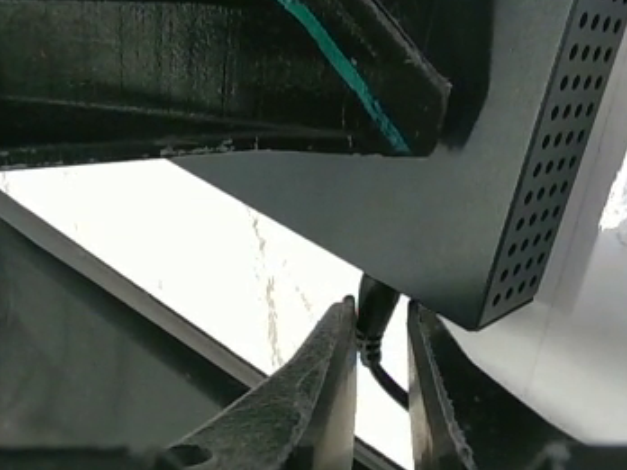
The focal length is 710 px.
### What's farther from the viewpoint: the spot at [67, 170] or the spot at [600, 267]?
the spot at [67, 170]

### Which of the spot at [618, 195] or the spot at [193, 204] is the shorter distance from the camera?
the spot at [618, 195]

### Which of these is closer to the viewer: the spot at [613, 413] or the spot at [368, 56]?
the spot at [368, 56]

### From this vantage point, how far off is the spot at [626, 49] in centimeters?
around 11.9 cm

